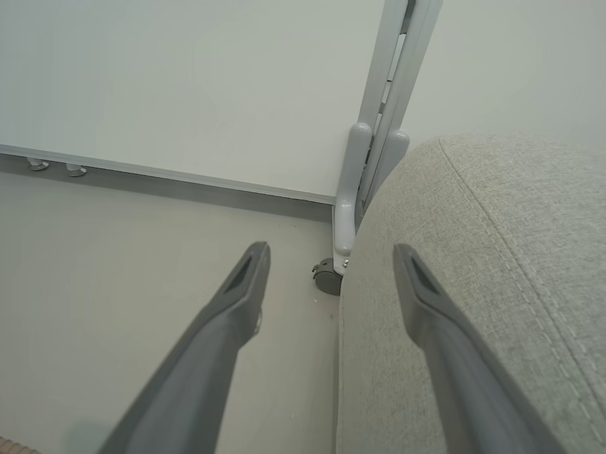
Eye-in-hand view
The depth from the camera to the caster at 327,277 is 20.0 inches.
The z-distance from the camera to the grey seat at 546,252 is 5.3 inches.
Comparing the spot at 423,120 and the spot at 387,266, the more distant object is the spot at 423,120.
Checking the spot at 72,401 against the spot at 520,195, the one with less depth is the spot at 520,195.
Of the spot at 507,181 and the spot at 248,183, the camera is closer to the spot at 507,181.
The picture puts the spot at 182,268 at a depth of 20.8 inches.
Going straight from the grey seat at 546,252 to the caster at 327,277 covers 15.2 inches.
